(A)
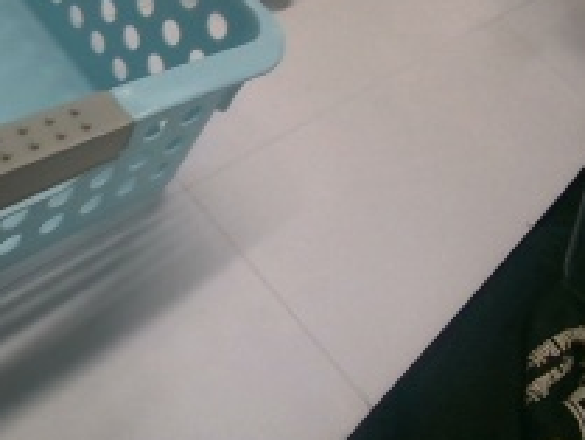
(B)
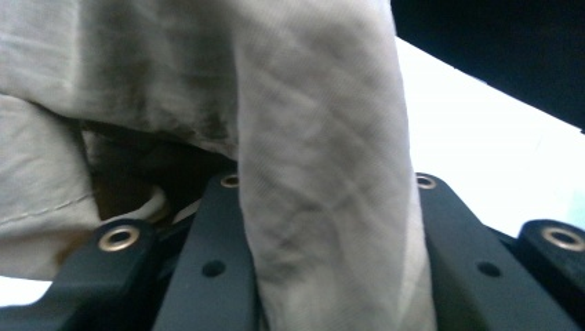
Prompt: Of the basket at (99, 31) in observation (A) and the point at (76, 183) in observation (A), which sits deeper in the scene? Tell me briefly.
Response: The basket at (99, 31) in observation (A) is farther.

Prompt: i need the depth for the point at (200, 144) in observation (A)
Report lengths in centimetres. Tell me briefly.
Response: It's about 24.9 cm away.

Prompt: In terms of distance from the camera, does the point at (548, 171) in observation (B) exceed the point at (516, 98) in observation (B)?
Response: No

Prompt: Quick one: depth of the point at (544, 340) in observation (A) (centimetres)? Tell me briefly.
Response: 29.6 cm.

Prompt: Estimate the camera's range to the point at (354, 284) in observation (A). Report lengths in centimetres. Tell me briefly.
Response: It's roughly 24.7 cm from the lens.

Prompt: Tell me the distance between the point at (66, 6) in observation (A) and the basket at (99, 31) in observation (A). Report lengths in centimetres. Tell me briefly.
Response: Somewhere around 2.1 cm.

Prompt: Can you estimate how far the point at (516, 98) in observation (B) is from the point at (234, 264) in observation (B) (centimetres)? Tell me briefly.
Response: Close to 51.5 cm.

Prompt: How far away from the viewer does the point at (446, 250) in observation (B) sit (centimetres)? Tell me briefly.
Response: Its depth is about 6.0 cm.

